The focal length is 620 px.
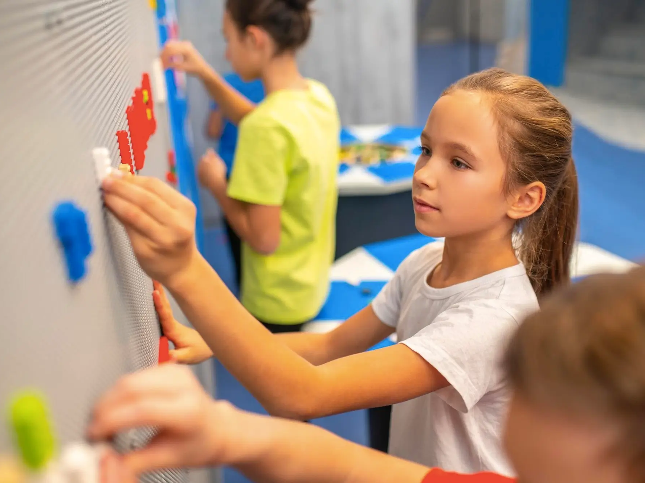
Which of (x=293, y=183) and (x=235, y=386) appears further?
(x=235, y=386)

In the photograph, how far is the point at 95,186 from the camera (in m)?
0.49

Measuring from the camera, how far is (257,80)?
2254 millimetres

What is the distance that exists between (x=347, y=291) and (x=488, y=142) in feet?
2.40

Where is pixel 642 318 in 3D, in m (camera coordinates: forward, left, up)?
(0.35, -0.18, -0.04)

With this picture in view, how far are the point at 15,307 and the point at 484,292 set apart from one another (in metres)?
0.57

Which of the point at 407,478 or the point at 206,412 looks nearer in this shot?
the point at 206,412

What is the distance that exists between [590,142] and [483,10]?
9.82 ft

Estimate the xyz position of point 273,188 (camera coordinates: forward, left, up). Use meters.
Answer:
(1.20, 0.09, 0.10)

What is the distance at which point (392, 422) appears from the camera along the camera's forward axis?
0.93 metres

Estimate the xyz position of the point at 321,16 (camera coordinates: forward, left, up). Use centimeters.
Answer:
(301, 1, 110)

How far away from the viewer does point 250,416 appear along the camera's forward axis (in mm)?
426

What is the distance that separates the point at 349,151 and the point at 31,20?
1919mm

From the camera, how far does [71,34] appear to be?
1.55 feet

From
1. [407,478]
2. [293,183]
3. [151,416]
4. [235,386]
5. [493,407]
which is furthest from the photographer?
[235,386]

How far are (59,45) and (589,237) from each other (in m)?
2.99

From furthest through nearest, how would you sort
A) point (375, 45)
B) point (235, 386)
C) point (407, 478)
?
point (375, 45)
point (235, 386)
point (407, 478)

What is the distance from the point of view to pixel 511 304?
0.74 metres

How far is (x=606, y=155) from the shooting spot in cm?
395

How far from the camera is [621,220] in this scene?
3.14 m

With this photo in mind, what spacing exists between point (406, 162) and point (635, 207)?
5.92ft

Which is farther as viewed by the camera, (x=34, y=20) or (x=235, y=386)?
(x=235, y=386)

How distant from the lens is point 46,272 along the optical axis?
1.19 ft
